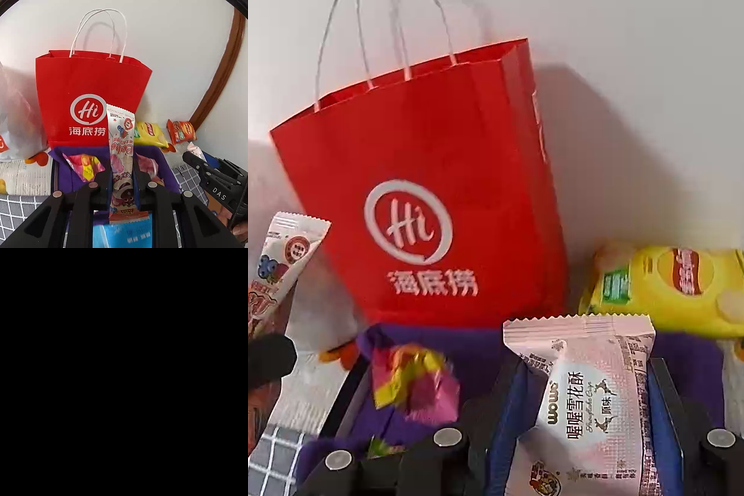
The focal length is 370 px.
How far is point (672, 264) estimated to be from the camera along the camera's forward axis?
0.341 meters

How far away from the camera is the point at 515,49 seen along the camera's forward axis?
9.25 inches

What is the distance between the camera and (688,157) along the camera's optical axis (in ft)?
1.070

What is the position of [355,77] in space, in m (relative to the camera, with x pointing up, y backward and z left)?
(0.176, -0.344, 0.156)

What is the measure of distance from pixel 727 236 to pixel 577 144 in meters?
0.202

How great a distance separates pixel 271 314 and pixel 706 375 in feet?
0.989

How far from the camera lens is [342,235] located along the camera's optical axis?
33.6 centimetres

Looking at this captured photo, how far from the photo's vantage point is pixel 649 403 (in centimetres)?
8.8

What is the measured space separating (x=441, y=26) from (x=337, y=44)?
118mm

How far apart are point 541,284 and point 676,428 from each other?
0.793 feet

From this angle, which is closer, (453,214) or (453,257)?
(453,214)

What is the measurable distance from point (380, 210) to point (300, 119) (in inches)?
4.26

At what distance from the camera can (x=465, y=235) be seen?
0.984 feet

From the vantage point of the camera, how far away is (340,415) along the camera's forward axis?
32.1cm

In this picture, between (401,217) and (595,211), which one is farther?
(595,211)

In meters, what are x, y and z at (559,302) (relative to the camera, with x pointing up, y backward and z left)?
(-0.051, -0.345, -0.059)

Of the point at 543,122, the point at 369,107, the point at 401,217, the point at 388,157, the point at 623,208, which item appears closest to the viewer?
the point at 369,107

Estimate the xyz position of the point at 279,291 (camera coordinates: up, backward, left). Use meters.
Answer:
(-0.017, -0.147, 0.100)

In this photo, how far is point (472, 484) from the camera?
6.6cm

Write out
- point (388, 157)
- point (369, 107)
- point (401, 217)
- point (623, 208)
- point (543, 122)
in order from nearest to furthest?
point (369, 107), point (388, 157), point (401, 217), point (543, 122), point (623, 208)

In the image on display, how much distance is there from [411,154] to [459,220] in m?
0.065

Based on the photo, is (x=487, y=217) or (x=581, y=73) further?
(x=581, y=73)

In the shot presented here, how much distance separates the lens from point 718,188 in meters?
0.335
